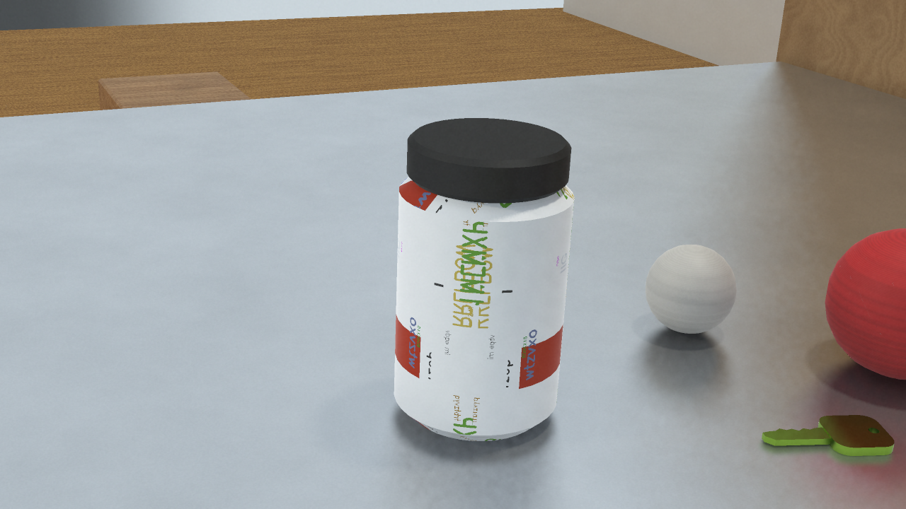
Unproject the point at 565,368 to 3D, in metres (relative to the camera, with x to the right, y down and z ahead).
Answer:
(0.047, 0.048, 0.463)

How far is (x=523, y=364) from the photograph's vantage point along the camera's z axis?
39.3 centimetres

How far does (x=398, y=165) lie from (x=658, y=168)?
0.563ft

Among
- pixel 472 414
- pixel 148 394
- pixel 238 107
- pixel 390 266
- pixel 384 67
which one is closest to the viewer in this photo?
pixel 472 414

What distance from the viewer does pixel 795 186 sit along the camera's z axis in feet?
2.327

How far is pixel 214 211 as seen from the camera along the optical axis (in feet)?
2.040

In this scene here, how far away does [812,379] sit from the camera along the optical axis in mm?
463

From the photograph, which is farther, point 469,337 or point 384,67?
point 384,67

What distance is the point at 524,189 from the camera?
1.213 ft

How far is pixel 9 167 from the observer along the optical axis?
0.679 meters

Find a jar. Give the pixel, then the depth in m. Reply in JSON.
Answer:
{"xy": [482, 276], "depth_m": 0.376}

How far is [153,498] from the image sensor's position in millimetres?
365

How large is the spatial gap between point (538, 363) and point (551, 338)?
0.010 metres

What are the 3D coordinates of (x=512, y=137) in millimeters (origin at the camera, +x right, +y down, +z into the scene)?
(21, -41, 392)

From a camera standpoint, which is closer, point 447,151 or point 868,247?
point 447,151

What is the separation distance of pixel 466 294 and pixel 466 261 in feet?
0.040

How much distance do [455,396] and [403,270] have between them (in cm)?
4.8

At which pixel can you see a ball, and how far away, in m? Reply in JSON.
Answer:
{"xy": [691, 288], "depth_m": 0.477}

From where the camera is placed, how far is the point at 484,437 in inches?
15.80
